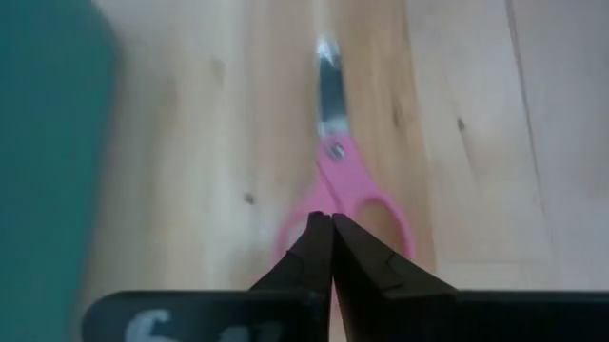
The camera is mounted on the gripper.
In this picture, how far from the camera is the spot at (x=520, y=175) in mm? 120 mm.
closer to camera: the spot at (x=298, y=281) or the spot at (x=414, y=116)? The spot at (x=298, y=281).
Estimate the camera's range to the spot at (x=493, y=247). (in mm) 117 mm.
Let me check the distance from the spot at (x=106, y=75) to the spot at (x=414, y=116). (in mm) 145 mm.
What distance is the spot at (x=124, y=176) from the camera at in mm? 142 mm.
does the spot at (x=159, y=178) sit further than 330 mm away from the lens No.
